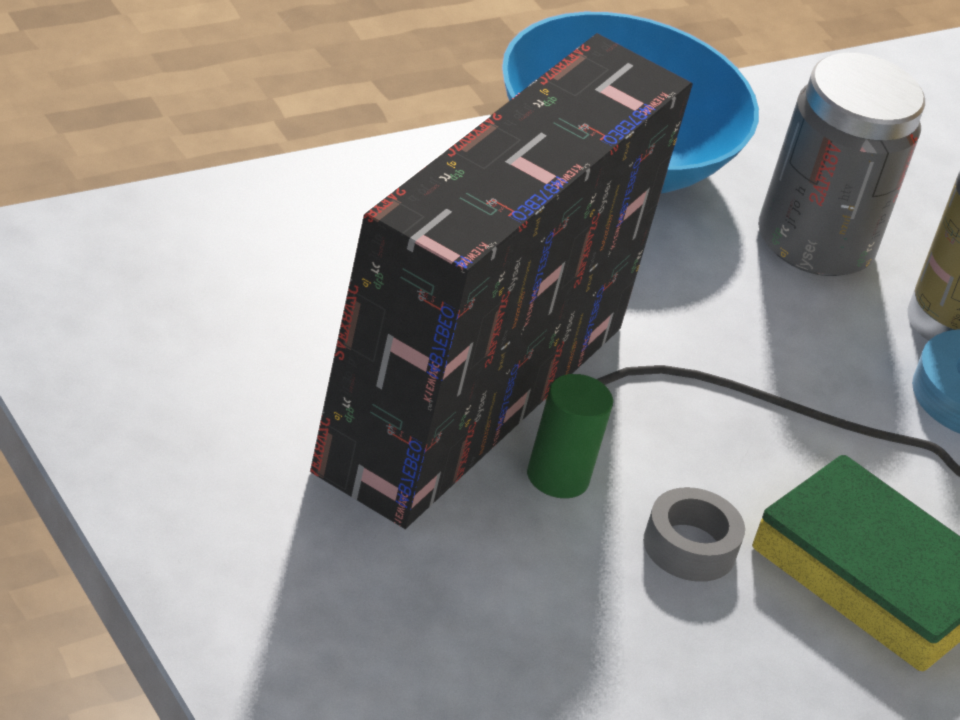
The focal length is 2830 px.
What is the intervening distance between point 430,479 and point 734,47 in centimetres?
214.0

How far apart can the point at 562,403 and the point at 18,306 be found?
29.5cm

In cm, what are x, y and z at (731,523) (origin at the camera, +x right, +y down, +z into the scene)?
(12.8, 8.3, 143.4)

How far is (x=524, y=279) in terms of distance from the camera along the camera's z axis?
1.379m

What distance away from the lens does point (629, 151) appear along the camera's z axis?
4.665 feet

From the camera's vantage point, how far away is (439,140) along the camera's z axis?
1666 millimetres

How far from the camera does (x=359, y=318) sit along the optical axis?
53.44 inches

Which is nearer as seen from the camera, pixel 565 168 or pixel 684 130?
pixel 565 168

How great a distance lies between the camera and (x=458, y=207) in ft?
4.393

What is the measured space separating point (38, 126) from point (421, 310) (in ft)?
6.004

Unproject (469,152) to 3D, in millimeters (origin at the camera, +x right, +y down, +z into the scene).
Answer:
(-5, -101, 1374)

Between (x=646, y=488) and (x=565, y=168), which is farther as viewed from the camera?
(x=646, y=488)

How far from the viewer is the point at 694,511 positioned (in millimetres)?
1449

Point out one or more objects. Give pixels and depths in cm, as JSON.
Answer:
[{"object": "jar", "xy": [842, 164], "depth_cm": 158.0}, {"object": "sponge", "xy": [870, 558], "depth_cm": 142.2}]

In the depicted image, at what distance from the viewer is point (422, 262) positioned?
1.317 metres

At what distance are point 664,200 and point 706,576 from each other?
314 mm

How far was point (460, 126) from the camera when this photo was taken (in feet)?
5.513

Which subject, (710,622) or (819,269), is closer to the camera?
(710,622)
